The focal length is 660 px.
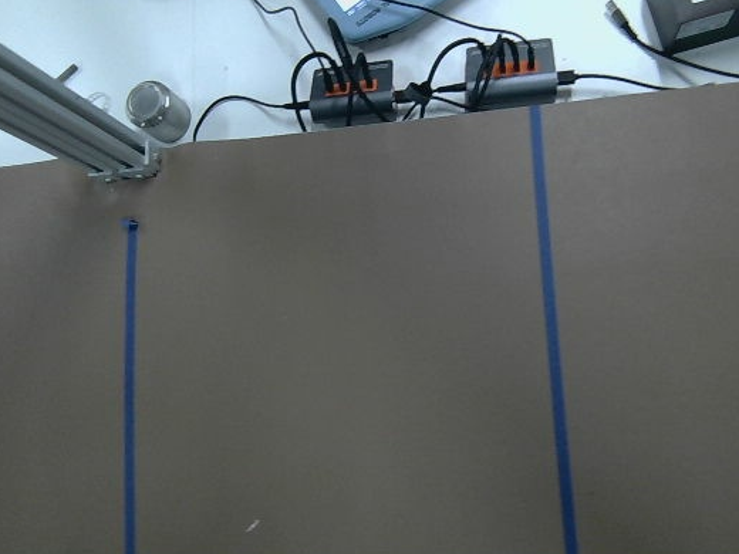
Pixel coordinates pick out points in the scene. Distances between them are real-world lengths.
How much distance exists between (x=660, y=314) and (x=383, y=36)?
43.6 cm

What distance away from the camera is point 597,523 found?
52.8cm

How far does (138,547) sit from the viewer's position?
61.4 cm

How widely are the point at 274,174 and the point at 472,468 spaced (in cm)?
33.0

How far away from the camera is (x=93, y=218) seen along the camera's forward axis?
68.1 cm

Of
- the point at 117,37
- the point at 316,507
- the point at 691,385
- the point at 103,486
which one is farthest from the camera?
the point at 117,37

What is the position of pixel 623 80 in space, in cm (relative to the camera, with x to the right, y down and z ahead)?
(26.8, -20.8, 68.0)

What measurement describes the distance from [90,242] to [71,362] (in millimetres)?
121

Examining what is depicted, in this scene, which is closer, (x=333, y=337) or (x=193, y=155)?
(x=333, y=337)

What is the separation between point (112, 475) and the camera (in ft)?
2.070

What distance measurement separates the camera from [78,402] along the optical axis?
65.1 centimetres

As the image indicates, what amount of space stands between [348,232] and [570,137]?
0.220 m

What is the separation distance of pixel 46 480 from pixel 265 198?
0.342 m

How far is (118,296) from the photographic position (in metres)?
0.660

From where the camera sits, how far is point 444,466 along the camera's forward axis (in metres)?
0.563

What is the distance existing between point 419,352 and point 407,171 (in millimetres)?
170

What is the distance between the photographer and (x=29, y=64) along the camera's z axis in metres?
0.493

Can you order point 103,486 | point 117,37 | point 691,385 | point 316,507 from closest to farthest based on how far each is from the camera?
point 691,385, point 316,507, point 103,486, point 117,37

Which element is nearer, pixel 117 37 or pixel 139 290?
pixel 139 290

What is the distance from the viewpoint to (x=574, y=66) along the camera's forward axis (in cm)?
69.5

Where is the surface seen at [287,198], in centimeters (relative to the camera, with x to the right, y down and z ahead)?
(-7.8, -7.6, 63.7)

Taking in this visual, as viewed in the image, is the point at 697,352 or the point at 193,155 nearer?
the point at 697,352

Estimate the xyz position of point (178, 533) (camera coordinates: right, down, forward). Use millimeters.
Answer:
(-173, 233, 607)
